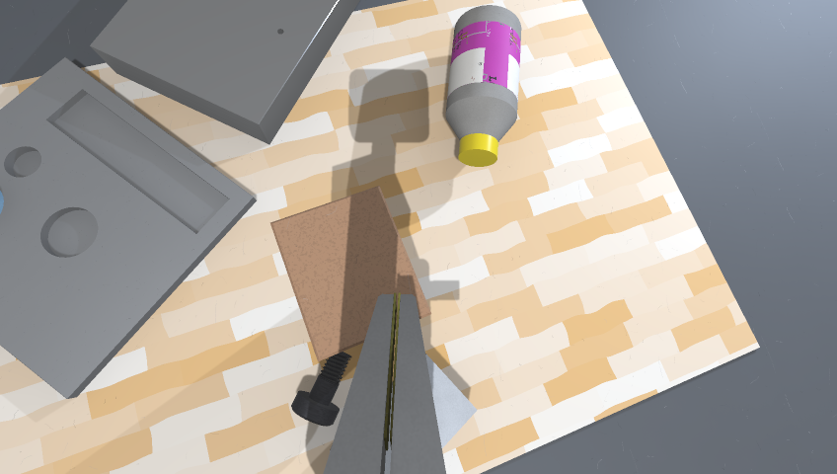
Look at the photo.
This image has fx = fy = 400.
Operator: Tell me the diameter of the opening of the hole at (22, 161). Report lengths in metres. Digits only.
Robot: 0.024
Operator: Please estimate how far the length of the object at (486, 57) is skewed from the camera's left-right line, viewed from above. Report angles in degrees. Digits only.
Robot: 84
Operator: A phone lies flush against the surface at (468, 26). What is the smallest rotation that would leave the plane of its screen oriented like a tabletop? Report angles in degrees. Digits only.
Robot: 46
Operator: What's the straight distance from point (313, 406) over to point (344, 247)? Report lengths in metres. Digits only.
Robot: 0.163
